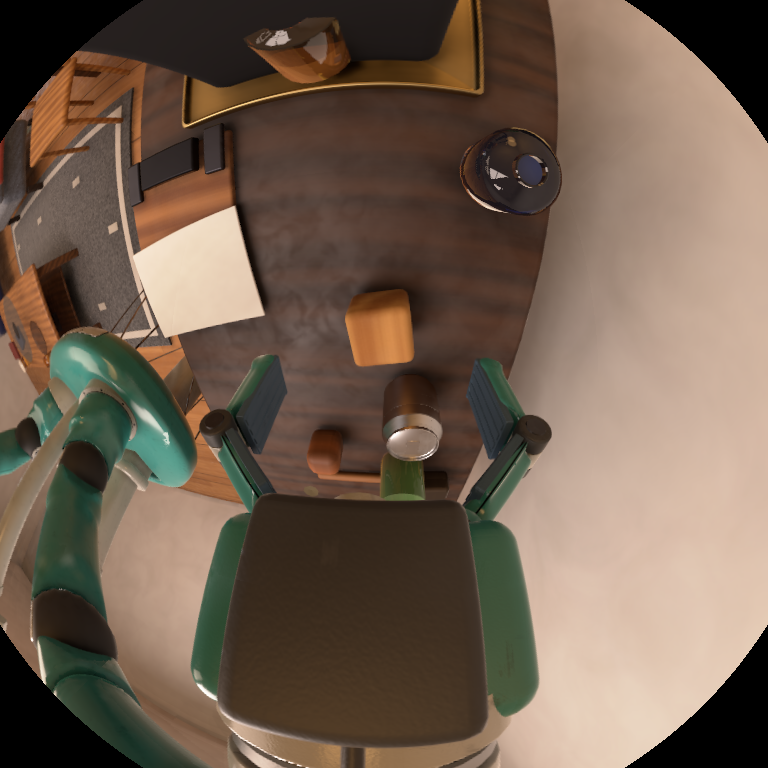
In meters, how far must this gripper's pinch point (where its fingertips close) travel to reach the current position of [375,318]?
0.112

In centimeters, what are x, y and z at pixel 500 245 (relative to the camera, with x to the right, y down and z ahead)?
(12.0, -14.3, 23.9)

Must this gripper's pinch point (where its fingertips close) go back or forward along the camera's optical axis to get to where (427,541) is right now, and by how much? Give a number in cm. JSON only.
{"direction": "back", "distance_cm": 10.6}

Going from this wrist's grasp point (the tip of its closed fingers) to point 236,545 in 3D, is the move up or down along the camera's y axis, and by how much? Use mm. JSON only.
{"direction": "down", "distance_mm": 39}

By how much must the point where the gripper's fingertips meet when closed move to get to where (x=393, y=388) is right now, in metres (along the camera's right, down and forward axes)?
(0.015, 0.010, 0.187)

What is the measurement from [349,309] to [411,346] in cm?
6.8

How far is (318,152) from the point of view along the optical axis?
0.186m

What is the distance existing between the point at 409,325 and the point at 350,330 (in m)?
0.054

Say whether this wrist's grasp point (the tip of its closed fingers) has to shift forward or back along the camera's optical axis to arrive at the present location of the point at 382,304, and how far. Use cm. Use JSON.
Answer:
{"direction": "forward", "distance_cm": 10.5}

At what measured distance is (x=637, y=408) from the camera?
473 millimetres

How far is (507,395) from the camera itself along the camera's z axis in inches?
4.15

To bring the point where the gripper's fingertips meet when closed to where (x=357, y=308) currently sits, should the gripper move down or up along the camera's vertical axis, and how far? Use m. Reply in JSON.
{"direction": "up", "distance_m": 0.064}

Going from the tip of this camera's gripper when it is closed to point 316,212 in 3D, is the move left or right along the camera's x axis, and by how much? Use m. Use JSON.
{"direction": "left", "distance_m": 0.062}

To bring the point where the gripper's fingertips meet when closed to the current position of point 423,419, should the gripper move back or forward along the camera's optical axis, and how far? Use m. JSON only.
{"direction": "forward", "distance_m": 0.142}

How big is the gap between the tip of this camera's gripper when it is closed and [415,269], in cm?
17.3

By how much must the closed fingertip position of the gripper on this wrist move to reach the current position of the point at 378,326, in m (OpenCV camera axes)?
(-0.001, -0.046, 0.103)

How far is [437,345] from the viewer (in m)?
0.318

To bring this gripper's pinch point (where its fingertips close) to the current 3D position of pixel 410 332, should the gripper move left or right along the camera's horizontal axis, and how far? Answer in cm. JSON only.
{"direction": "right", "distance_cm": 2.8}

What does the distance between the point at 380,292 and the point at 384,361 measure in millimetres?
72

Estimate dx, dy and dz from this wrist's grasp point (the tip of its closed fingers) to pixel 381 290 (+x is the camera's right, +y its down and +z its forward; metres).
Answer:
(0.001, -0.094, 0.142)
